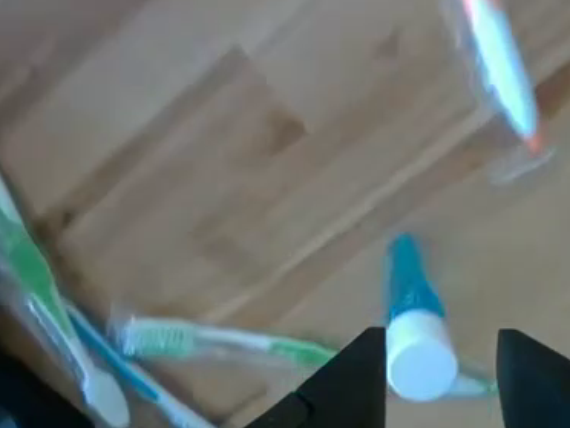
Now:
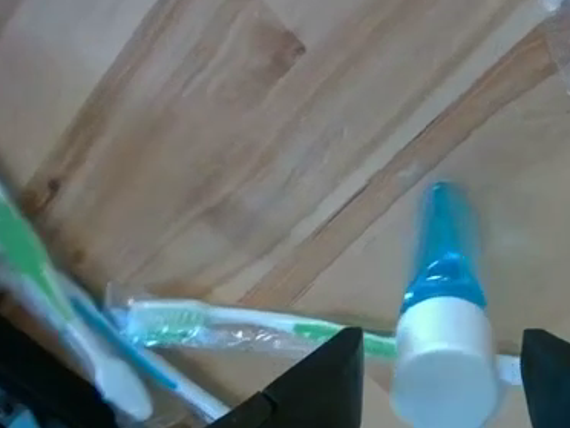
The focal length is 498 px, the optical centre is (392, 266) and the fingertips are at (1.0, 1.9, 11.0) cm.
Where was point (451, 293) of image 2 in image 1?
[426, 311]
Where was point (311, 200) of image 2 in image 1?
[295, 243]
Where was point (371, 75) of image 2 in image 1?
[353, 157]
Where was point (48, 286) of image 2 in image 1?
[53, 303]
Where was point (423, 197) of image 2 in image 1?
[390, 243]
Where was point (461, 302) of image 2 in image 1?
[432, 314]
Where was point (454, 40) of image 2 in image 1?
[414, 139]
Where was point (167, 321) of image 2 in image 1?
[163, 337]
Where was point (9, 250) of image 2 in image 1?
[18, 270]
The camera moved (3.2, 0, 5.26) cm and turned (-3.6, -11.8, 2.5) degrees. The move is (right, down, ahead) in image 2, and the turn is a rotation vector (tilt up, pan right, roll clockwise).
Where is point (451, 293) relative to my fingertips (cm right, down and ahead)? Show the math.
In image 1: (426, 311)
Lens distortion: small
Without the rotation = (426, 311) rotated by (3.6, 11.8, -2.5) degrees = (533, 277)
Shift in x = 533 - 451 = 82 px
Pixels from centre = 533 - 392 = 141 px
Depth = (focal length * move right - pixels from centre * move ahead) / shift = (498 * 3.2 - 141 * 5.26) / 82 = (1593.6 - 741.66) / 82 = 851.94 / 82 = 10.4 cm
Right of the camera = (x - centre x) * depth / focal length = (451 - 392) * 10.4 / 498 = 1.2 cm
Down from the camera = (y - centre y) * depth / focal length = (293 - 266) * 10.4 / 498 = 0.6 cm
Offset = (right, down, depth) - fingertips = (1.2, 0.6, 10.4) - (1.0, 1.9, 11.0) = (0.2, -1.3, -0.6) cm
Is that point where the fingertips would close? maybe
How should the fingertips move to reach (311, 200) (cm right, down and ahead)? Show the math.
In image 1: (295, 243)
Lens distortion: small
Without the rotation = (295, 243) rotated by (3.6, 11.8, -2.5) degrees = (397, 214)
Shift in x = 397 - 311 = 86 px
Pixels from centre = 397 - 392 = 5 px
Depth = (focal length * move right - pixels from centre * move ahead) / shift = (498 * 3.2 - 5 * 5.26) / 86 = (1593.6 - 26.3) / 86 = 1567.3 / 86 = 18.2 cm
Right of the camera = (x - centre x) * depth / focal length = (311 - 392) * 18.2 / 498 = -3.0 cm
Down from the camera = (y - centre y) * depth / focal length = (200 - 266) * 18.2 / 498 = -2.4 cm
Offset = (right, down, depth) - fingertips = (-3.0, -2.4, 18.2) - (1.0, 1.9, 11.0) = (-4.0, -4.3, 7.2) cm
Is that point where the fingertips would close? no
